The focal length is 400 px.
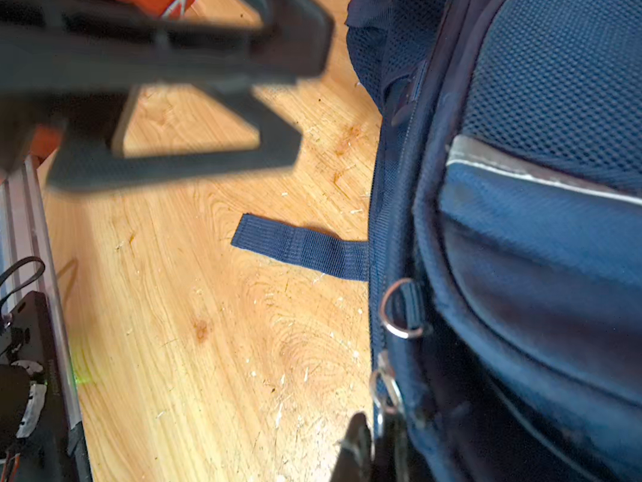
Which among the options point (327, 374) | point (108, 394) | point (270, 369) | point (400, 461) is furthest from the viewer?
point (108, 394)

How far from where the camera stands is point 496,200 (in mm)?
91

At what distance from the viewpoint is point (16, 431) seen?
0.363 metres

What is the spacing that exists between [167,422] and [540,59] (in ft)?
1.017

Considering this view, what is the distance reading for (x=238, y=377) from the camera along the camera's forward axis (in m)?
0.289

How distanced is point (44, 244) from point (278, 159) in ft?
1.400

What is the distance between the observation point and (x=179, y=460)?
0.965 feet

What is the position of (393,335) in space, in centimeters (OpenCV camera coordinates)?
(1.7, 2.0, 9.3)

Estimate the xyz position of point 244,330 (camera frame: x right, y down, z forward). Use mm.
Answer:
(-50, 56, 299)

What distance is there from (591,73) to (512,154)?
0.034 metres

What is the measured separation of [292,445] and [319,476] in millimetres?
24

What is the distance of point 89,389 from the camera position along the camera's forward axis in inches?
14.30

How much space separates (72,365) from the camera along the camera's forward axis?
1.262ft

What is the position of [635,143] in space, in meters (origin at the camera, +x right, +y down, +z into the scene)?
(0.072, -0.021, 0.081)

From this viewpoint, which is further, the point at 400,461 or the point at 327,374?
the point at 327,374

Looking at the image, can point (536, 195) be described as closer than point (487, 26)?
Yes

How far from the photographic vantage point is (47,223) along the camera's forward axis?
0.489 metres

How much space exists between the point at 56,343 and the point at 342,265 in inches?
11.48

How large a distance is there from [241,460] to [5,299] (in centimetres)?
31.6

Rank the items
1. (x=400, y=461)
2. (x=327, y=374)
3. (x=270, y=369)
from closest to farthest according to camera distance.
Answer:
(x=400, y=461)
(x=327, y=374)
(x=270, y=369)

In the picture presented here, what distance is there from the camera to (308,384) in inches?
10.19

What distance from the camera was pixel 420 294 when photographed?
0.305ft

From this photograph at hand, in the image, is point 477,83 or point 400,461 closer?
point 400,461
